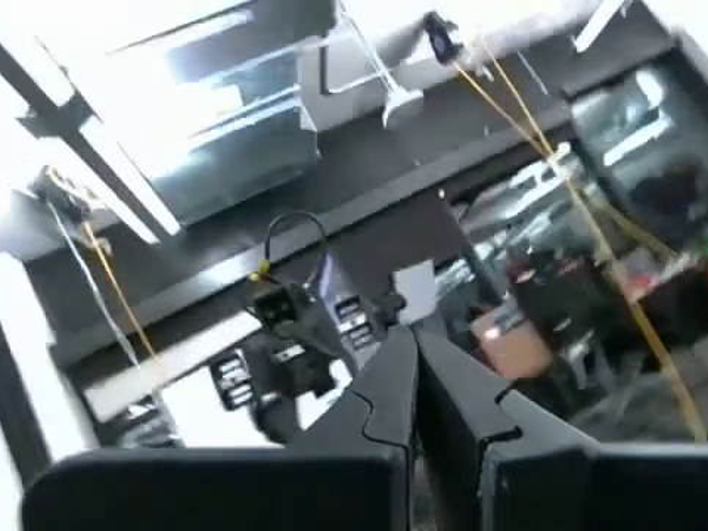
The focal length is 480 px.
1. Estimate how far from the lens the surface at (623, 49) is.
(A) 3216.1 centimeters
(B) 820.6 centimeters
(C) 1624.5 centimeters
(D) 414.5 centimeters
D
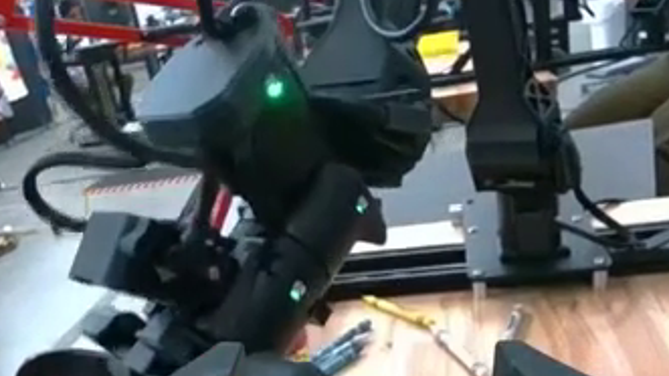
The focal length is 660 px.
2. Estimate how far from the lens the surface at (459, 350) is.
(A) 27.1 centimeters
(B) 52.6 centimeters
B
